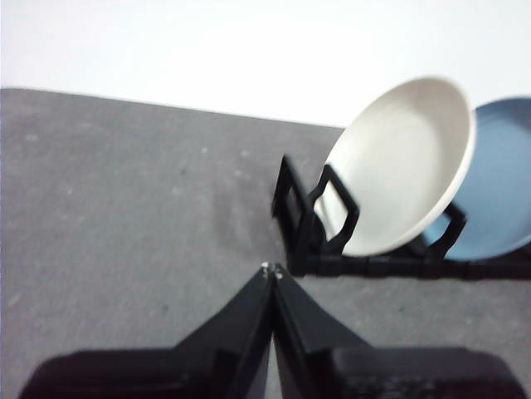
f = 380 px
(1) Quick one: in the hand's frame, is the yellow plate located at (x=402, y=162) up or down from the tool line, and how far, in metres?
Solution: down 0.031 metres
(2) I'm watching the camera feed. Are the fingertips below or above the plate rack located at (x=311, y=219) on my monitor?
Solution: below
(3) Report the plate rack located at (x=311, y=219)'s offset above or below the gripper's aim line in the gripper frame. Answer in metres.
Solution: down 0.066 metres
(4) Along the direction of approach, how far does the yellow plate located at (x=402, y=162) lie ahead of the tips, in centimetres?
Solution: 27.5 centimetres
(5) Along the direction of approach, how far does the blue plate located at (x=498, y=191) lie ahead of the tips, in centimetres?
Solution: 27.9 centimetres
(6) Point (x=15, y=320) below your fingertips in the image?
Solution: yes
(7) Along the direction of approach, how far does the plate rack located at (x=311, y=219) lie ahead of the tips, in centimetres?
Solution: 20.2 centimetres
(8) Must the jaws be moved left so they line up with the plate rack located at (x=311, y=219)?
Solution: no
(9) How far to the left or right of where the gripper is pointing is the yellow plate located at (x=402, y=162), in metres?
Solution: right 0.139 metres
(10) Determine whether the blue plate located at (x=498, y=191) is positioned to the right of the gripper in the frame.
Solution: yes
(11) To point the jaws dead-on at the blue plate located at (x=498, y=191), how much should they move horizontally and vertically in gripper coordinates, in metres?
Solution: right 0.249 metres and down 0.066 metres
